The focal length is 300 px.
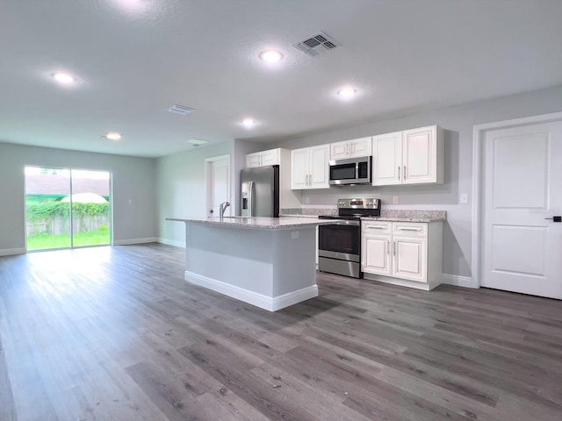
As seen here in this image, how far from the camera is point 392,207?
459 cm

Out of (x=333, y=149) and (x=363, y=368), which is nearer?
(x=363, y=368)

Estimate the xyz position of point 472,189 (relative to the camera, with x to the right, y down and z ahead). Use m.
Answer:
(2.44, -0.26, 3.85)

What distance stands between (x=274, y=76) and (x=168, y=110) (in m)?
1.85

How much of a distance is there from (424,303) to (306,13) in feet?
9.93

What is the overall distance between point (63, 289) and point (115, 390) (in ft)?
8.96

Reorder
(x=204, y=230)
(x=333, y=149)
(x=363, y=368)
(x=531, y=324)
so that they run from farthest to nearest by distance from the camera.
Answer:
1. (x=333, y=149)
2. (x=204, y=230)
3. (x=531, y=324)
4. (x=363, y=368)

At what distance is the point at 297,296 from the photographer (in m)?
3.34

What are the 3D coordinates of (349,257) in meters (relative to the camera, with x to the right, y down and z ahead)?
(1.02, 0.69, 4.46)

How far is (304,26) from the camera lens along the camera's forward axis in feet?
7.21

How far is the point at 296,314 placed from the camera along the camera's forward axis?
3.00 m

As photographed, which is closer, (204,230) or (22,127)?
(204,230)

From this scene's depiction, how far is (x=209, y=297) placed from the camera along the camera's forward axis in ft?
11.6

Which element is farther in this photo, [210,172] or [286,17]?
[210,172]

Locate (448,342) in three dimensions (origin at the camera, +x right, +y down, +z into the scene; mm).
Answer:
(1319, 1042, 2387)

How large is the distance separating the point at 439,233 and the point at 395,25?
277cm

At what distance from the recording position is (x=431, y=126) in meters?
3.87

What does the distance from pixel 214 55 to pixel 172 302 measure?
2559 mm

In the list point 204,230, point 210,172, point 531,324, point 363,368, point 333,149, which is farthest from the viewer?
point 210,172

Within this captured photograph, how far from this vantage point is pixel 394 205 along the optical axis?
15.0 feet

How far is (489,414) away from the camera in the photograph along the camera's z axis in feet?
5.18

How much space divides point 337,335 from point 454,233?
8.16 ft

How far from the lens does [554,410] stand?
63.6 inches
